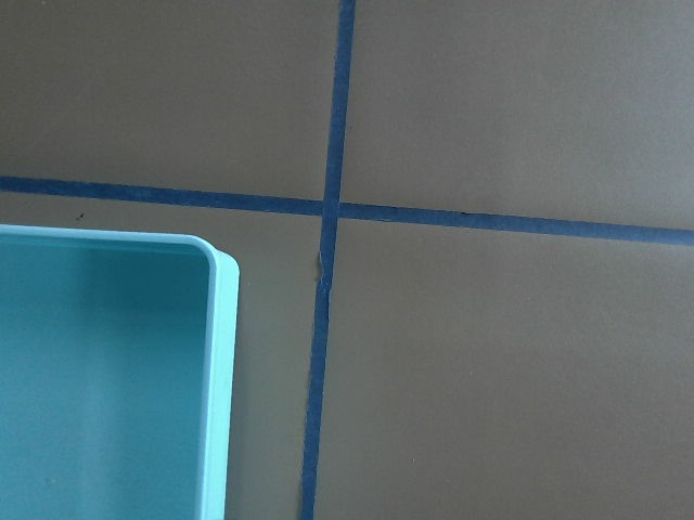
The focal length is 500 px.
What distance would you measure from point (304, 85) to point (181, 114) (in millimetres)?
82

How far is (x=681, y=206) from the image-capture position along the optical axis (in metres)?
0.34

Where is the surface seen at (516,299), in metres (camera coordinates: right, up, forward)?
(0.114, -0.028, 0.337)

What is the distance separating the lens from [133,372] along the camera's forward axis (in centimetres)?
32.1

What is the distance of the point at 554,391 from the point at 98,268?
312 millimetres

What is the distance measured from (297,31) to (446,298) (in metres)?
0.20

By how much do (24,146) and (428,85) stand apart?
0.27 m

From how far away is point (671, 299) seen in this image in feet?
1.12

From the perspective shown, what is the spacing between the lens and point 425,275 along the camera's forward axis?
335mm

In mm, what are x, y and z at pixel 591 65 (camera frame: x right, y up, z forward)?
(164, 130, 335)

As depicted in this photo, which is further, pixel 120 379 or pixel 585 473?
pixel 585 473

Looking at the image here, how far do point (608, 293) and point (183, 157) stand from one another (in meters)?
0.30

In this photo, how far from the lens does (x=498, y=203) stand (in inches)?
13.19

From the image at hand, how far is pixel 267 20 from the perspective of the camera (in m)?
0.33

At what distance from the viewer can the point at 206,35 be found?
0.33 metres

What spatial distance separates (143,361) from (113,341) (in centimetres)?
2.3

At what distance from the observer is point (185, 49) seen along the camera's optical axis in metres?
0.33

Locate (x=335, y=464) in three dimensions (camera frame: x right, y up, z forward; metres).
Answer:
(-0.008, -0.138, 0.335)

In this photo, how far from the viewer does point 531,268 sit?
337 mm
